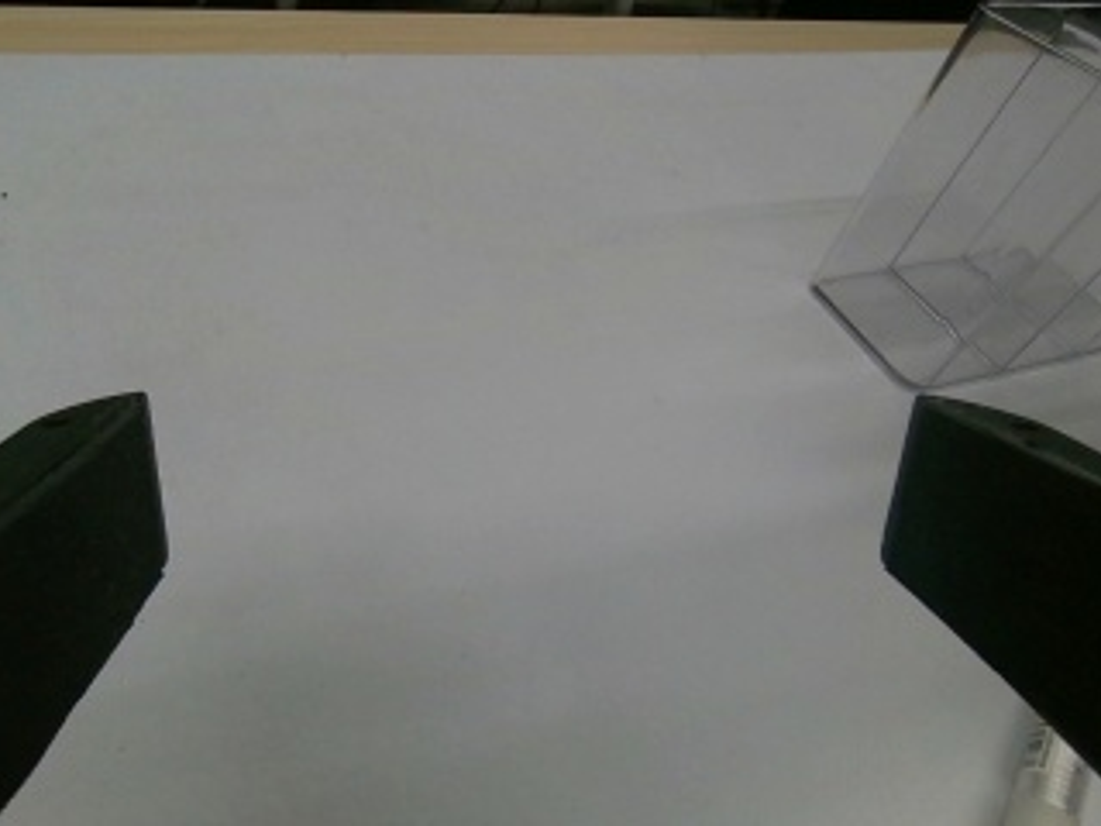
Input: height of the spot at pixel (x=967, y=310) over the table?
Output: 1.9cm
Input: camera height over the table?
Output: 16.4cm
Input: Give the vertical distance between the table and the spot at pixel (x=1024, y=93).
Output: 8.6cm
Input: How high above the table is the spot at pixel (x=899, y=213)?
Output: 3.5cm
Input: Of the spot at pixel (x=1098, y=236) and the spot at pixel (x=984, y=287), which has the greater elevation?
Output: The spot at pixel (x=1098, y=236)
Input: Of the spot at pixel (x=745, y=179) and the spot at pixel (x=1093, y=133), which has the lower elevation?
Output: The spot at pixel (x=745, y=179)
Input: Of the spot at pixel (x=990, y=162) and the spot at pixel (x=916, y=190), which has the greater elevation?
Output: The spot at pixel (x=990, y=162)
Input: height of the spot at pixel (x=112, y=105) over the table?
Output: 0.0cm
